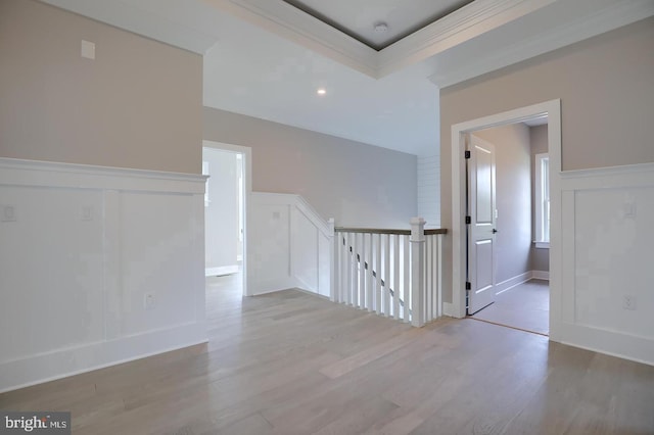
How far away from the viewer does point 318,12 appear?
8.91 feet

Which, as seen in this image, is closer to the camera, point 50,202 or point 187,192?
point 50,202

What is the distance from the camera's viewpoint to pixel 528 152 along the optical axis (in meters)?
5.42

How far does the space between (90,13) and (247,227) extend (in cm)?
270

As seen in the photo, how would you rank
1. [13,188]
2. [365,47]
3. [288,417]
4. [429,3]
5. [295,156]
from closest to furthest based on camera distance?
[288,417] → [13,188] → [429,3] → [365,47] → [295,156]

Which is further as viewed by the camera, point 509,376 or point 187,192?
point 187,192

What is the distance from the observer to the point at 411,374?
6.88 feet

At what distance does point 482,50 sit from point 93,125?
328 centimetres

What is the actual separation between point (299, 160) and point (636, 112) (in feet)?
12.7

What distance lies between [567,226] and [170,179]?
337 cm

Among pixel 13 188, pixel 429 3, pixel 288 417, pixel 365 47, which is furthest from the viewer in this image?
pixel 365 47

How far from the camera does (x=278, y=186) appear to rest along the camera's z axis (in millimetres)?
4711

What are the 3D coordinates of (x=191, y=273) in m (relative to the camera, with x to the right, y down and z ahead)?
(-1.17, 0.48, 2.66)

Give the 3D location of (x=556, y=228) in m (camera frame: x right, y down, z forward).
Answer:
(2.00, 0.09, 2.68)

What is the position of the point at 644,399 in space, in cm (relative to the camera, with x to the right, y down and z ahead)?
(185, 107, 180)

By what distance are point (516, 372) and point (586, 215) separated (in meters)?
1.42

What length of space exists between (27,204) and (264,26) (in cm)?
212

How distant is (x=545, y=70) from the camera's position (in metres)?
2.68

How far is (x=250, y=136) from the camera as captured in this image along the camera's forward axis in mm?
4445

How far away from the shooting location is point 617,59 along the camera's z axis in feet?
7.70

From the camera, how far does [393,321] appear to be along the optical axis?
3.21 meters

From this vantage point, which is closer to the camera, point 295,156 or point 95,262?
point 95,262

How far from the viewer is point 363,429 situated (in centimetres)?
155
